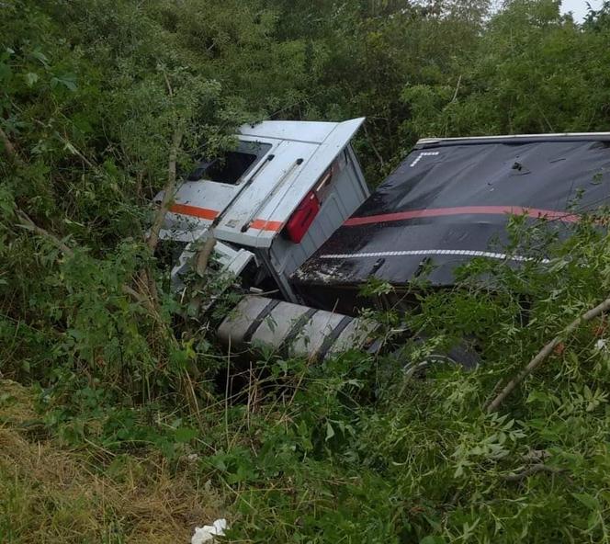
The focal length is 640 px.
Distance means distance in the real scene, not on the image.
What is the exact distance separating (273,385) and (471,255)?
143 centimetres

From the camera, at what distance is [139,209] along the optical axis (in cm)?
462

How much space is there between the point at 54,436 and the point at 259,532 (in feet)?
3.67

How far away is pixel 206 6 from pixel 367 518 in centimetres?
717

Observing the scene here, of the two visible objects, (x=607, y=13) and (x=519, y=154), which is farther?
(x=607, y=13)

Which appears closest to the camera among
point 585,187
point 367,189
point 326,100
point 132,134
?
point 585,187

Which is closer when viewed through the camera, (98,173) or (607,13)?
(98,173)

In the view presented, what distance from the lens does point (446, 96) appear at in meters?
7.29

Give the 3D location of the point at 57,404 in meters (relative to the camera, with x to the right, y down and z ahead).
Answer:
(-1.20, 0.64, 3.11)

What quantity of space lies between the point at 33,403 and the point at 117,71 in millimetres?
3807

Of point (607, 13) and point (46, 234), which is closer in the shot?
point (46, 234)

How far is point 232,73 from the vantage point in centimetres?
732

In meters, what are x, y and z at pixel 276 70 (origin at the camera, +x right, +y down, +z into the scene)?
(-0.33, -2.31, 7.36)

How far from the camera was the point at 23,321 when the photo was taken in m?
3.84

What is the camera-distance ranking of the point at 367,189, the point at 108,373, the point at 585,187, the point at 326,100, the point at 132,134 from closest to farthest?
the point at 108,373 < the point at 585,187 < the point at 132,134 < the point at 367,189 < the point at 326,100

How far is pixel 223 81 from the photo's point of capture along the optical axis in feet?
23.6

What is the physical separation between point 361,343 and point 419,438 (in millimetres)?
1298

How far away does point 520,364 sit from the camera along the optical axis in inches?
96.6

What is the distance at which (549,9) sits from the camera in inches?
278

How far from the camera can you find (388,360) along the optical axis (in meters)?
3.28

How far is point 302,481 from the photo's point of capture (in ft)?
8.23

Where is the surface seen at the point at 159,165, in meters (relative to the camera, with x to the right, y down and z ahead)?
(-1.16, -0.85, 5.14)

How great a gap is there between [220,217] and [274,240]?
564 millimetres
